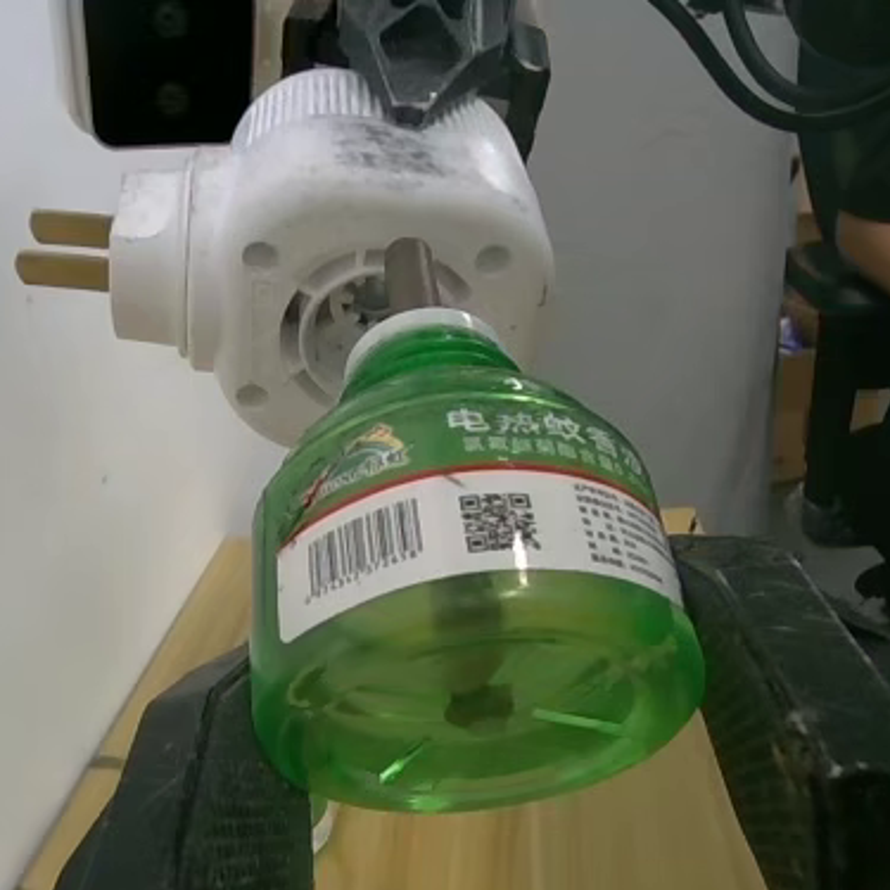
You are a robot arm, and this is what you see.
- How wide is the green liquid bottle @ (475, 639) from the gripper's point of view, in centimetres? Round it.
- To fit around the green liquid bottle @ (475, 639), the fingers should spread 4 cm.
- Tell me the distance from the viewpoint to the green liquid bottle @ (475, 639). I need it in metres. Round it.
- The green liquid bottle @ (475, 639) sits 0.07 m from the camera.
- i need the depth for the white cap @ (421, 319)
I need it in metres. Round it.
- The camera sees the white cap @ (421, 319) at a depth of 0.11 m.
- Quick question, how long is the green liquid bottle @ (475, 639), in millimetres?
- At its longest, the green liquid bottle @ (475, 639) measures roughly 53 mm.
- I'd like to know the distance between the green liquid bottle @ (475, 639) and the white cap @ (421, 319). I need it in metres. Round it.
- The distance from the green liquid bottle @ (475, 639) to the white cap @ (421, 319) is 0.05 m.
